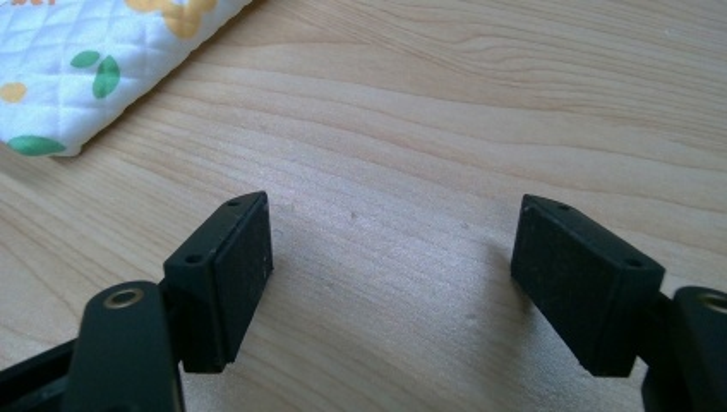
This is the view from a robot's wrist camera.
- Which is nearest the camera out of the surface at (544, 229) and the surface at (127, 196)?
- The surface at (544, 229).
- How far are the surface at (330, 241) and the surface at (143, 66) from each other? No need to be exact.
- 9 cm.
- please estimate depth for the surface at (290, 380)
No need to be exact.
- 9 cm.
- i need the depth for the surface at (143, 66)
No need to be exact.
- 12 cm.
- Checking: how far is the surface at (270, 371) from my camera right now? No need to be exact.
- 9 cm.
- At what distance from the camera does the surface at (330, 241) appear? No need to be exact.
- 11 cm.
